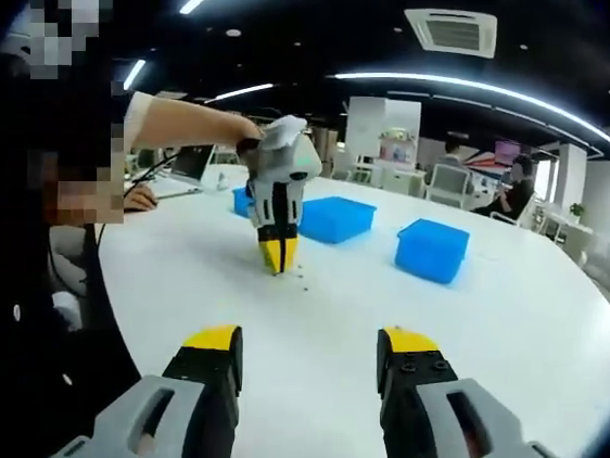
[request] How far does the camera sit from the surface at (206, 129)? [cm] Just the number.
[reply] 28.0
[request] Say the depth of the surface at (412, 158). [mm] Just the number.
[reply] 3561
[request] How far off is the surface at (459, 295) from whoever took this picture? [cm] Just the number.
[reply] 27.8
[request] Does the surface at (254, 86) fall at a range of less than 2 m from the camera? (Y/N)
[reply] N
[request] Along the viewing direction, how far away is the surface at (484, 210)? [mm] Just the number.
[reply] 1855
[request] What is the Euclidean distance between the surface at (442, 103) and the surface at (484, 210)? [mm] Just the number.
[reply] 3140
